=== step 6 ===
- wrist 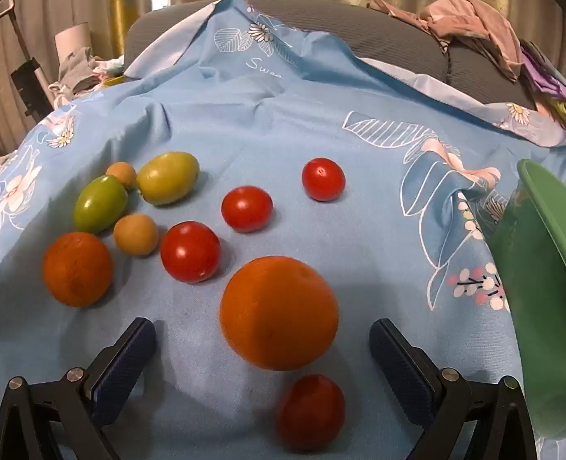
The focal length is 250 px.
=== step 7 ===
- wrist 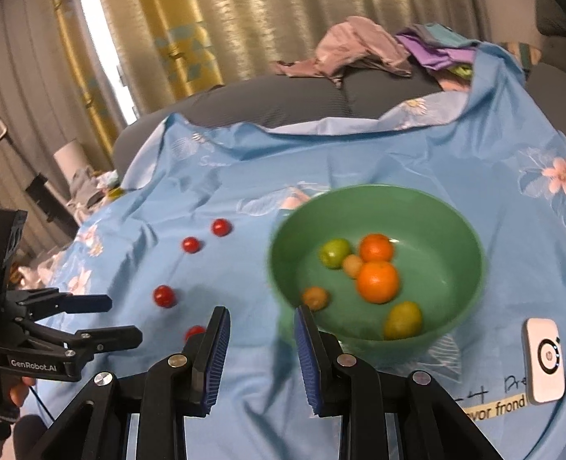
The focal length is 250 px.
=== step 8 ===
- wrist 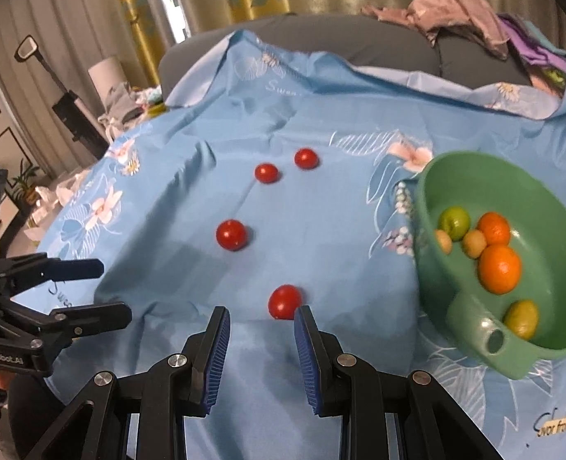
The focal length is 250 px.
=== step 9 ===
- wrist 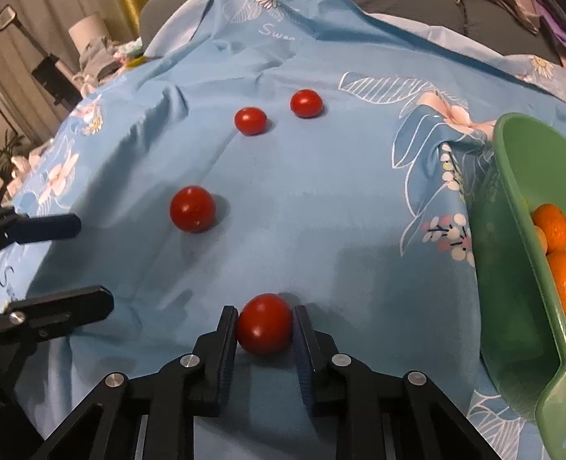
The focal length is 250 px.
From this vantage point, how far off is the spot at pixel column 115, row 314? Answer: Roughly 0.125 meters from the viewpoint.
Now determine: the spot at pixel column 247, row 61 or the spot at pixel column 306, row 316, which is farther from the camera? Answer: Probably the spot at pixel column 247, row 61.
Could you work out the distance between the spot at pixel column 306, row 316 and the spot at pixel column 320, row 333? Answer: The distance is about 0.012 meters.
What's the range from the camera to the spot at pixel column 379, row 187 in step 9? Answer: Looks like 0.171 meters.
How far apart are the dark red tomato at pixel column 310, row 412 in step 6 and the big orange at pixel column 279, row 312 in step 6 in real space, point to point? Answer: About 0.038 meters.
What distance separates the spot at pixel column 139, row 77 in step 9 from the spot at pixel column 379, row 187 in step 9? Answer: I'd say 0.447 meters.
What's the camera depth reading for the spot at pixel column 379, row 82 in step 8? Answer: It's 0.467 meters away.
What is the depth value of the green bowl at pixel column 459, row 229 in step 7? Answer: I'd say 0.211 meters.
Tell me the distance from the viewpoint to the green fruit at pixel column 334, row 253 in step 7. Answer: Somewhere near 0.283 meters.
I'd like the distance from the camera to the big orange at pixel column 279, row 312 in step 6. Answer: Somewhere near 0.076 meters.
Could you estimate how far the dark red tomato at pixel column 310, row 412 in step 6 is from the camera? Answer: About 0.069 meters.
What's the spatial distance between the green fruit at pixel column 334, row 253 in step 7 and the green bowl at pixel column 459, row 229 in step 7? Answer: Around 0.143 meters.
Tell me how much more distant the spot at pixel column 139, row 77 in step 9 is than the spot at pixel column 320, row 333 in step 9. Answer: by 0.252 meters
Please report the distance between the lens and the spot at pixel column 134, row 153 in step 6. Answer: The camera is 0.194 meters from the spot at pixel column 134, row 153 in step 6.
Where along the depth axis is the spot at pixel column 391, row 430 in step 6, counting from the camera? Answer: Its depth is about 0.072 meters.
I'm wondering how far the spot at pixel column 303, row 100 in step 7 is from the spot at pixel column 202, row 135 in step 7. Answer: Roughly 0.289 meters in a straight line.
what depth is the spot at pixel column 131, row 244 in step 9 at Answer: Roughly 0.166 meters.
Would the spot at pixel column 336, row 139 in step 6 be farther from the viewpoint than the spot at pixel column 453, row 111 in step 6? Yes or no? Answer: no
